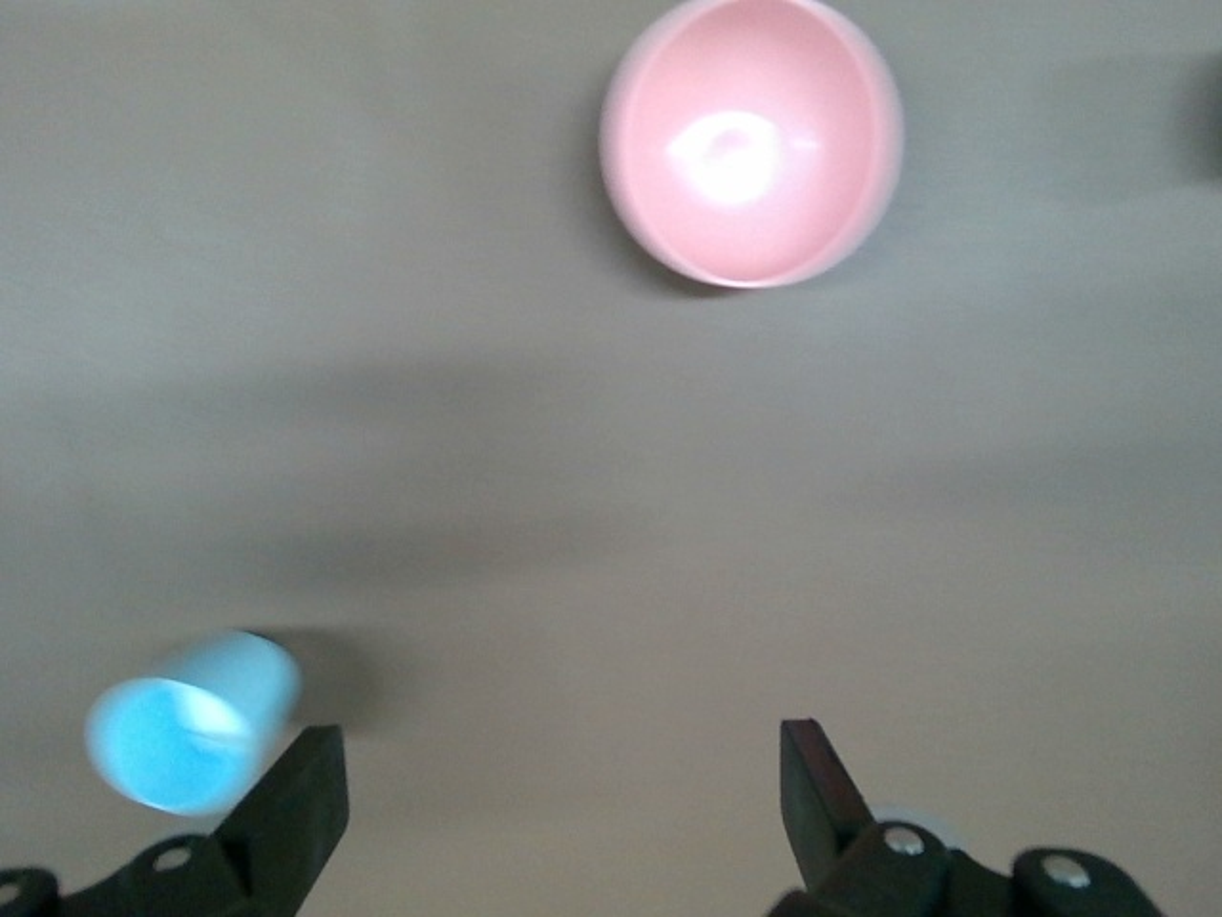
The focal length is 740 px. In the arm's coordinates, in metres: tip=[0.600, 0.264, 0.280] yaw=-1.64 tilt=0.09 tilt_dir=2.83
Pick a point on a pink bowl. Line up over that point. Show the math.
Pink bowl: at (753, 128)
Going straight down, the gripper lands at: (603, 463)
Gap right in the image ~ 0.083 m
Gap up in the image ~ 0.185 m
Image right, in the arm's axes = (cos(yaw), sin(yaw)) = (cos(-1.64), sin(-1.64)) = (-0.069, -0.998)
Image up, in the arm's axes = (-sin(yaw), cos(yaw)) = (0.998, -0.069)
Move = gap right * image right + gap up * image up = 0.083 * (-0.069, -0.998) + 0.185 * (0.998, -0.069) = (0.179, -0.096) m
New position = tip + move = (0.600, 0.264) + (0.179, -0.096) = (0.779, 0.168) m
Length of the move = sqrt(0.179**2 + (-0.096)**2) = 0.203 m
Lined up before the move (within 0.02 m)? 0.203 >= 0.02, so no
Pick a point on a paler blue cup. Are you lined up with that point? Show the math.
Paler blue cup: at (180, 736)
Going straight down, the gripper lands at: (603, 463)
Gap right in the image ~ -0.242 m
Gap up in the image ~ -0.143 m
Image right, in the arm's axes = (cos(yaw), sin(yaw)) = (cos(-1.64), sin(-1.64)) = (-0.069, -0.998)
Image up, in the arm's axes = (-sin(yaw), cos(yaw)) = (0.998, -0.069)
Move = gap right * image right + gap up * image up = -0.242 * (-0.069, -0.998) + (-0.143) * (0.998, -0.069) = (-0.126, 0.251) m
New position = tip + move = (0.600, 0.264) + (-0.126, 0.251) = (0.474, 0.515) m
Length of the move = sqrt((-0.126)**2 + 0.251**2) = 0.281 m
Lined up (within 0.02 m)? 0.281 >= 0.02, so no
